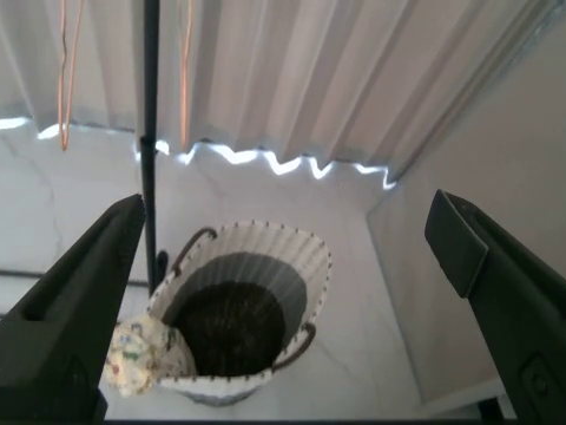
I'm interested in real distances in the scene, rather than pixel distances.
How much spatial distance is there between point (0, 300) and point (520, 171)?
5.119ft

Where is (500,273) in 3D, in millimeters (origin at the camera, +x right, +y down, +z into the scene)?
(83, 23, 149)

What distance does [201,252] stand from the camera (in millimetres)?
890

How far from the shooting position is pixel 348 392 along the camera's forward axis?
4.019ft

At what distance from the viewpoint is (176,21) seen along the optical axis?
116.2 cm

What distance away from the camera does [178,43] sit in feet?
4.015

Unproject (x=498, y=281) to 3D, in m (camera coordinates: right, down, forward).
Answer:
(0.083, 0.027, 0.151)

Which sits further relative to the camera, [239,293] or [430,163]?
[430,163]

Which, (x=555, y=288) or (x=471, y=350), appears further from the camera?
(x=471, y=350)

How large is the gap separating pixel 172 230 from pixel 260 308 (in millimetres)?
460

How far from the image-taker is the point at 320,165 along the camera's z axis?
1.749 meters

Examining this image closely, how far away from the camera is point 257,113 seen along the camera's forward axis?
5.020 feet

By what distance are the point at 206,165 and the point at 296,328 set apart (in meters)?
0.849

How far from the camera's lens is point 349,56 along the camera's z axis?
133.5 cm

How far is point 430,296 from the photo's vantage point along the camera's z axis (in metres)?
1.316

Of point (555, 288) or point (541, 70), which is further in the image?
point (541, 70)

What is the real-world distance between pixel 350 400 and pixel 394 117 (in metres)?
1.058

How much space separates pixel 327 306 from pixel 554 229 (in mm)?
717

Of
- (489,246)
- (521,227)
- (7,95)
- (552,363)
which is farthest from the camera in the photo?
(7,95)

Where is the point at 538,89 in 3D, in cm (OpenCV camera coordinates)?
(69.7, -33.7, 107.4)

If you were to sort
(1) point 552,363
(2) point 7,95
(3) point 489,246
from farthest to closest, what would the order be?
1. (2) point 7,95
2. (3) point 489,246
3. (1) point 552,363

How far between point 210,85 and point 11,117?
2.686ft

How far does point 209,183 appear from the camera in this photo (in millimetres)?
1568
